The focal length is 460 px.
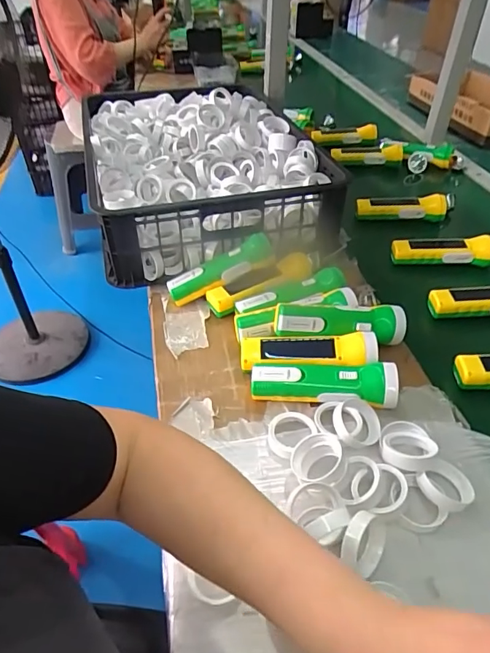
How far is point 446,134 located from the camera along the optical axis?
1243 mm

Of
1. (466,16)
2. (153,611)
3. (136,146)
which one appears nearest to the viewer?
(153,611)

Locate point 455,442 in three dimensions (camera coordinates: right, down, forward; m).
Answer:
(0.231, 0.128, 0.508)

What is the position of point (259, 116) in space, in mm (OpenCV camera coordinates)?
(30, -432, 949)

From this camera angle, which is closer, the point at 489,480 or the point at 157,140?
the point at 489,480

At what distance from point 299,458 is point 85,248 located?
2.111 meters

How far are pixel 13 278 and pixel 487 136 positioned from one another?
1.483 meters

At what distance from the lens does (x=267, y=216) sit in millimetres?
740

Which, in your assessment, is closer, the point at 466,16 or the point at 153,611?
the point at 153,611

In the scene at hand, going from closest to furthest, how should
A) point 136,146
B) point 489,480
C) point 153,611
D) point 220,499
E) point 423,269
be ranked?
point 220,499
point 489,480
point 153,611
point 423,269
point 136,146

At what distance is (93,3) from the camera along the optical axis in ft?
5.382

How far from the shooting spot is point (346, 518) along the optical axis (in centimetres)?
39.3

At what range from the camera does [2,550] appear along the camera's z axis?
23.9 centimetres

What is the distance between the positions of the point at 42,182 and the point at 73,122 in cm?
92.1

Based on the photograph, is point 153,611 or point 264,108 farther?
point 264,108

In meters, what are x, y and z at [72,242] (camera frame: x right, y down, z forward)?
(-0.822, -0.403, 2.207)

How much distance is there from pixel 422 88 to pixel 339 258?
3.297ft

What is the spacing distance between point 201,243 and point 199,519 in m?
0.493

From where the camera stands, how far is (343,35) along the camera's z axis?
2375 millimetres

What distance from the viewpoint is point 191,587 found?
0.392m

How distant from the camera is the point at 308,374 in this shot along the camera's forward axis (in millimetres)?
541

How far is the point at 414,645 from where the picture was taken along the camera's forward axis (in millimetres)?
202

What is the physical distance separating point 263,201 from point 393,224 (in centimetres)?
32.9
